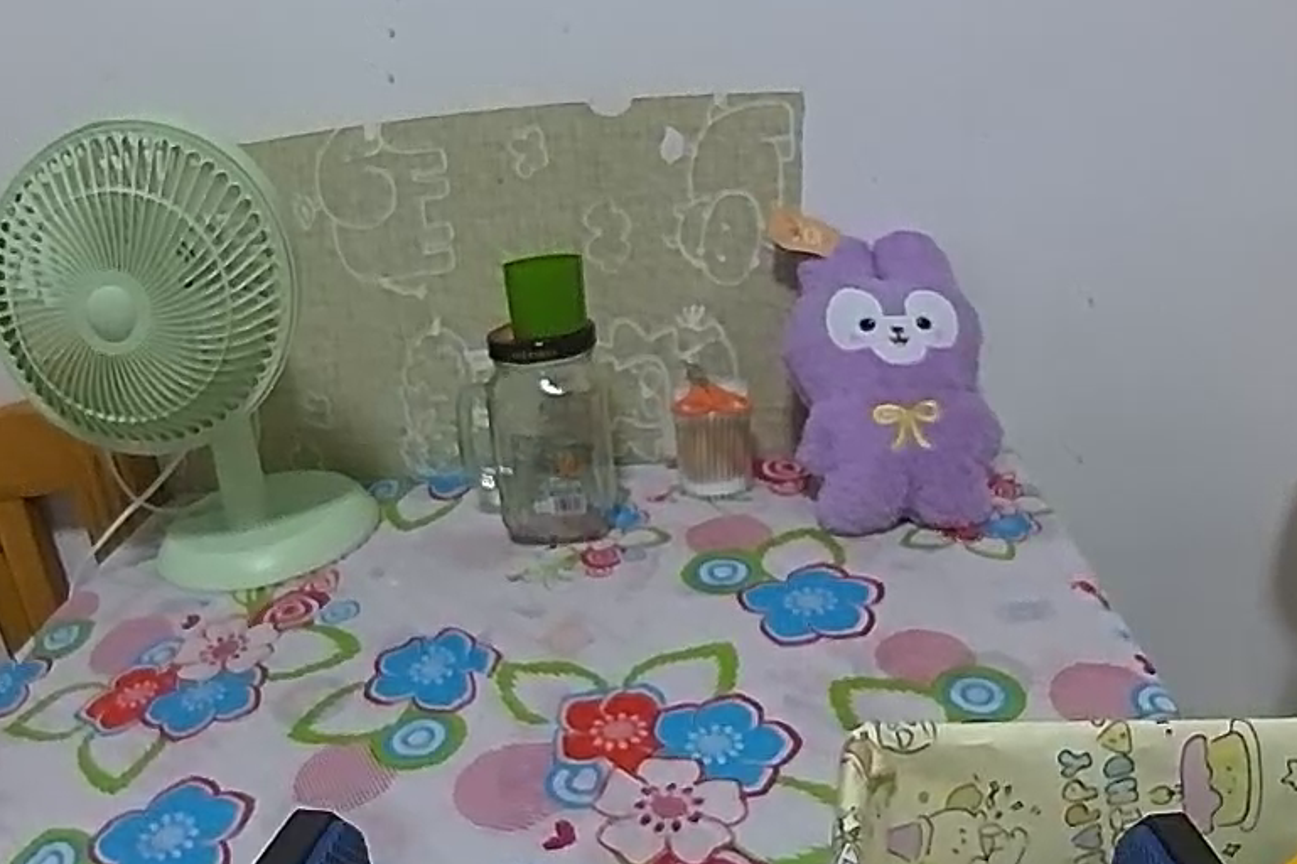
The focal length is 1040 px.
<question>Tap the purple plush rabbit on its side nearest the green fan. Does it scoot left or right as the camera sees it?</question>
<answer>Right</answer>
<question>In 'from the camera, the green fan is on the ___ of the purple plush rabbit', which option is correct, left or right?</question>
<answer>Left</answer>
